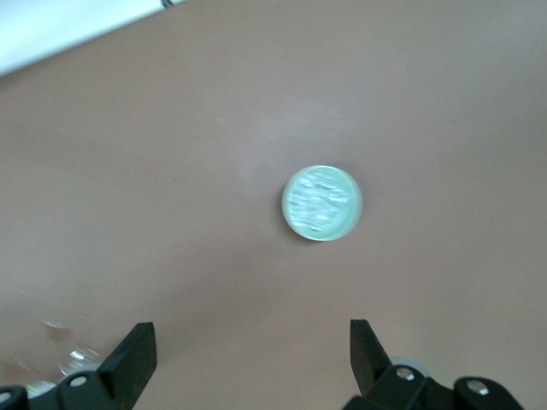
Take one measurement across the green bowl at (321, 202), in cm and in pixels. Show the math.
Real size ~ 13.6 cm
Edge pixels: (322, 165), (322, 240)
Apparent size = 240 - 165 = 75 px
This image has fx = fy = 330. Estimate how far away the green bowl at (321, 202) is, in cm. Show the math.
Depth = focal length * real size / apparent size = 330 * 13.6 / 75 = 59.8 cm
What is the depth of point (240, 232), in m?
0.633
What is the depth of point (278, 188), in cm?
63.4
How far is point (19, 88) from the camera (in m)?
0.587
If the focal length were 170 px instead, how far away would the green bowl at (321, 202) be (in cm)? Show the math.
Depth = focal length * real size / apparent size = 170 * 13.6 / 75 = 30.8 cm
